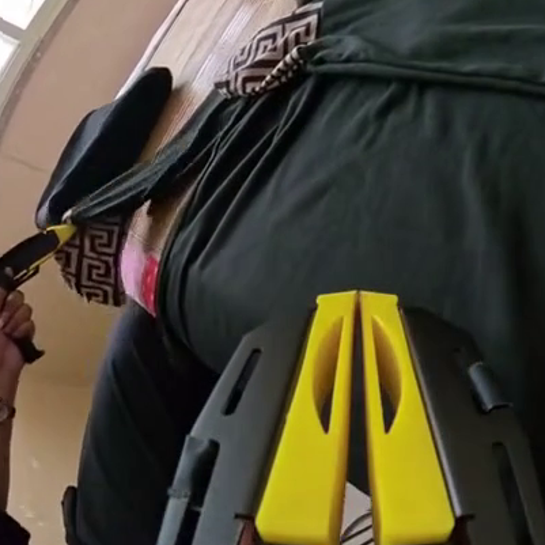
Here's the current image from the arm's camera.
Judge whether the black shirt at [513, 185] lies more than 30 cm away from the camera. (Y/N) N
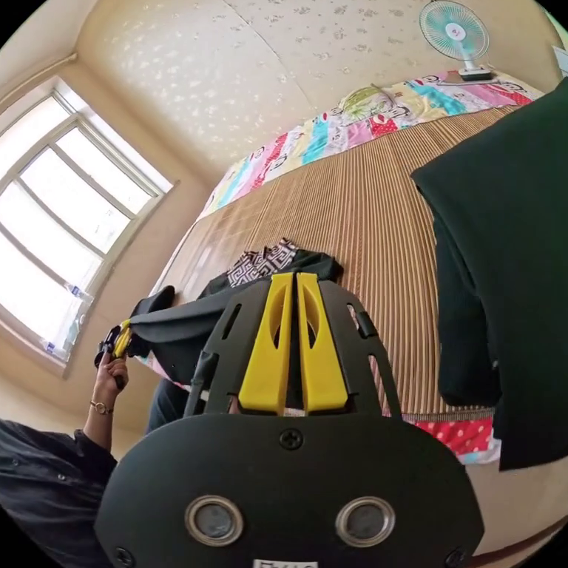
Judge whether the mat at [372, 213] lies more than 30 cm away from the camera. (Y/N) Y
